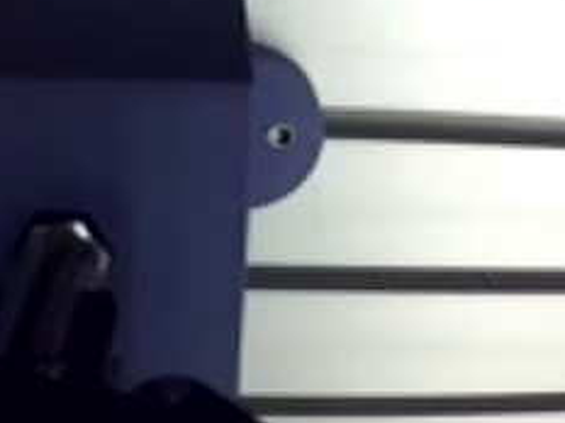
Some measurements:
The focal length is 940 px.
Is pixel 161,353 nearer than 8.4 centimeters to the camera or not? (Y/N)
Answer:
N.
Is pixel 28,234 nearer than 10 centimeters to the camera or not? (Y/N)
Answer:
N.
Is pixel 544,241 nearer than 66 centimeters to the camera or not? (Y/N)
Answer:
Y.
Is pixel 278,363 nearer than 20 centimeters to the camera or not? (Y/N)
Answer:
N.
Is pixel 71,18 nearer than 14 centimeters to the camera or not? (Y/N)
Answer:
N.
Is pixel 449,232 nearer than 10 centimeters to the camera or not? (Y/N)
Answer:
N.
